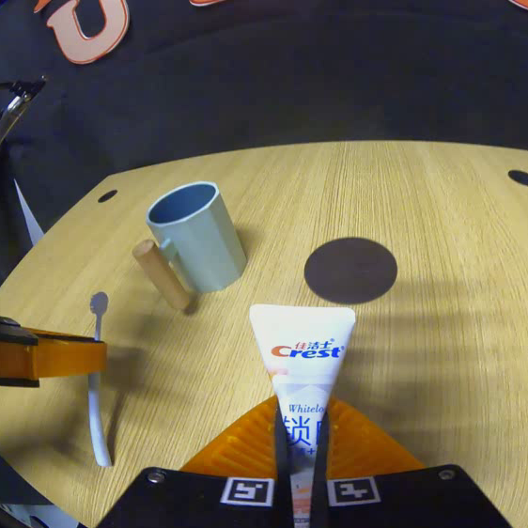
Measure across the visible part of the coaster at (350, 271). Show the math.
True size ≈ 9.0 cm
Edge pixels: (303, 271), (397, 271)
Apparent size = 397 - 303 = 94 px
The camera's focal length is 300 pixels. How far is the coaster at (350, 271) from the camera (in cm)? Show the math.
Distance from the camera = focal length * true size / apparent size = 300 * 9.0 / 94 = 28.7 cm
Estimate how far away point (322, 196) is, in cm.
38.6
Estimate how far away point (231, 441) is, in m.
0.098
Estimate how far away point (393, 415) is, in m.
0.179
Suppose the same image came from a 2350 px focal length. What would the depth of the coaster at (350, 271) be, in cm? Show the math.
Distance from the camera = focal length * true size / apparent size = 2350 * 9.0 / 94 = 225.0 cm
